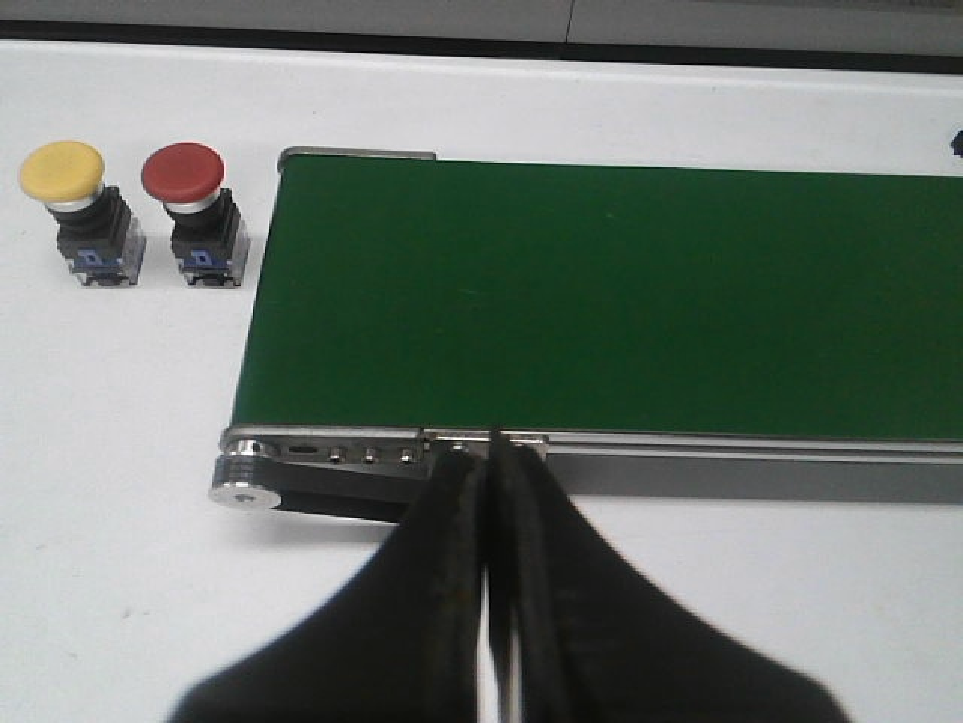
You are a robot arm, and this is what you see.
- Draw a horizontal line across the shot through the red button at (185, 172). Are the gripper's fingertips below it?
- Yes.
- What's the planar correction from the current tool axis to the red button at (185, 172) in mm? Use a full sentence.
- In its own frame, the gripper should go toward the red button at (185, 172) by 139 mm to the left and 17 mm up.
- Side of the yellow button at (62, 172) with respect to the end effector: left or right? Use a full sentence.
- To grasp the yellow button at (62, 172), the jaws have to slide left.
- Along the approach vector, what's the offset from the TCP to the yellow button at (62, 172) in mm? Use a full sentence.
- Moving straight along its axis, the tool tip reaches the level of the yellow button at (62, 172) after 266 mm.
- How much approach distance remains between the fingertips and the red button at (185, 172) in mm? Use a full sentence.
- Ignoring sideways offset, the red button at (185, 172) is ahead of the fingertips along the tool axis by 269 mm.
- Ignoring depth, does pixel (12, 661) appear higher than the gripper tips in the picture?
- No.
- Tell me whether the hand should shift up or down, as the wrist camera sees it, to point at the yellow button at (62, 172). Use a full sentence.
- To line up on the yellow button at (62, 172), the camera view shows the gripper should go up.
